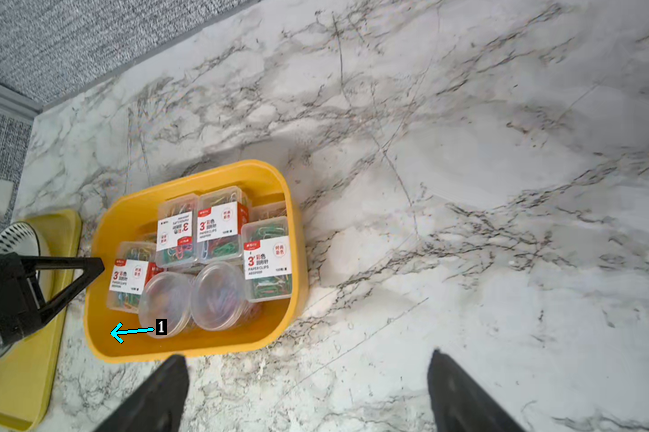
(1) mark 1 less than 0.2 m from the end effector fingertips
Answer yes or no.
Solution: No
